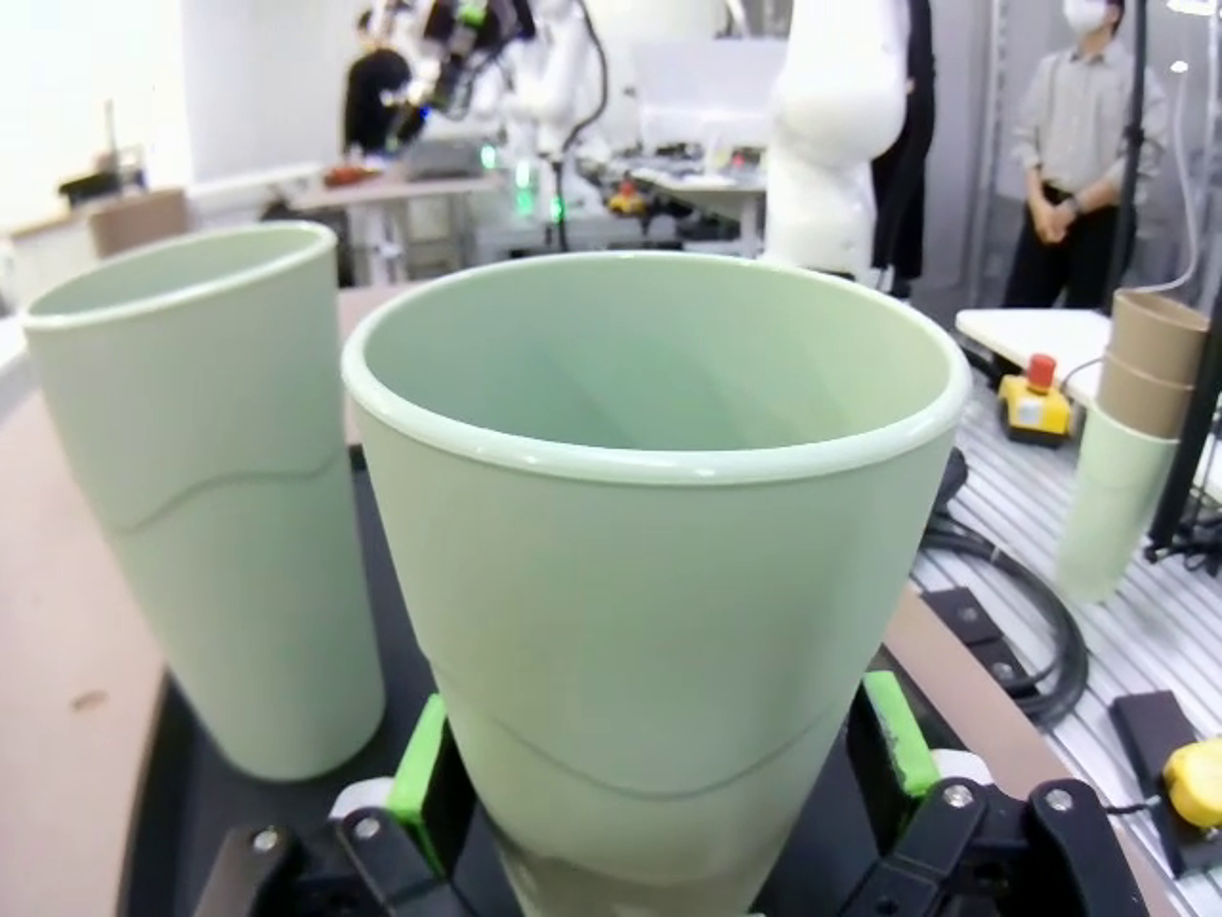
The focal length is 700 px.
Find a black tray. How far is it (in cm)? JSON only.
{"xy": [193, 797], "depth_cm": 18.4}
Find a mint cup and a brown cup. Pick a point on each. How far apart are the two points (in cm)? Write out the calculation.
Mint cup: at (655, 469), depth ≈ 5.4 cm
Brown cup: at (1142, 402), depth ≈ 39.5 cm
Difference in the image plane ≈ 38.3 cm
Depth difference = 39.5 − 5.4 = 34.1 cm
Total distance = √(difference in the image plane² + depth difference²) = √(38.3² + 34.1²) = 51.3 cm
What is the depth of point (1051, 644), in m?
0.442
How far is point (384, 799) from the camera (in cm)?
9.5
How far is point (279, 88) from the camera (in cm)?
349.9
